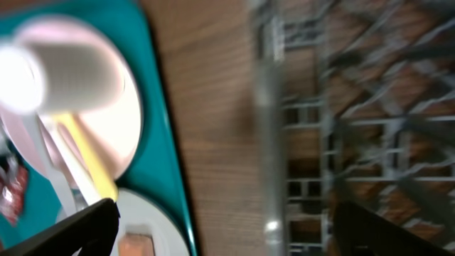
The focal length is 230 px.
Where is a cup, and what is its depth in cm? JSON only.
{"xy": [62, 77], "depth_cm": 18.0}
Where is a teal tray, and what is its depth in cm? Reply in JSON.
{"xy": [152, 176], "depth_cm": 27.0}
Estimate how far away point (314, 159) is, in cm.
22.3
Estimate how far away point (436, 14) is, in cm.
17.8
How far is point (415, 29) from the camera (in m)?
0.184
